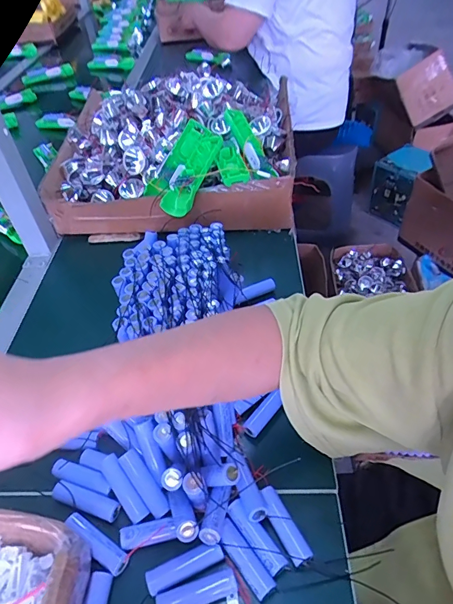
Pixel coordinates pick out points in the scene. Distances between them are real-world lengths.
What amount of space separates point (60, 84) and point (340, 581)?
1.449 metres

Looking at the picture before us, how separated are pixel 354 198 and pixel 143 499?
5.296 ft

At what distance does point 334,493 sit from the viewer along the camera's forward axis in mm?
392

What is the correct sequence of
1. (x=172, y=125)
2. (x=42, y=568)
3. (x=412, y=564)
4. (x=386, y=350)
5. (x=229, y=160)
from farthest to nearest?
(x=172, y=125), (x=229, y=160), (x=412, y=564), (x=42, y=568), (x=386, y=350)

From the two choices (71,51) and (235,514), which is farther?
(71,51)

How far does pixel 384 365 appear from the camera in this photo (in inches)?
10.29

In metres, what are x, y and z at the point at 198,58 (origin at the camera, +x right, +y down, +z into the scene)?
(-0.083, -0.729, 1.233)

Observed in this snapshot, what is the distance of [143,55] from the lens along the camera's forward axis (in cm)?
147.4

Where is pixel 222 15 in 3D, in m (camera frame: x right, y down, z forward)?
(-0.010, -0.752, 1.080)

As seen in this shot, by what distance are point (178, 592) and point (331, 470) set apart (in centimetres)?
17.2

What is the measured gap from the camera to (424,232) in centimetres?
124.6

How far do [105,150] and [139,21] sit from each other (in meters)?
1.340

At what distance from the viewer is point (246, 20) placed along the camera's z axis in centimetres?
105.7

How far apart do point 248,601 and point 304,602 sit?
0.151 ft

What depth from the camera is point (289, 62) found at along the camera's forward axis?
3.710 feet

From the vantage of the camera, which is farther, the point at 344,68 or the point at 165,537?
the point at 344,68

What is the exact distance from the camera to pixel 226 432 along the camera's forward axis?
0.412 m

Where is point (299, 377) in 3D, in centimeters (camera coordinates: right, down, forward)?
(5.7, 5.9, 32.1)

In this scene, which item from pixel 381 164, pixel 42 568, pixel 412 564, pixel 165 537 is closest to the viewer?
pixel 42 568

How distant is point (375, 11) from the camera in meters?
2.124

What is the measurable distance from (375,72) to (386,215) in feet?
2.010

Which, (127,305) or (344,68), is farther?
(344,68)

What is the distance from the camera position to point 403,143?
180.5 cm
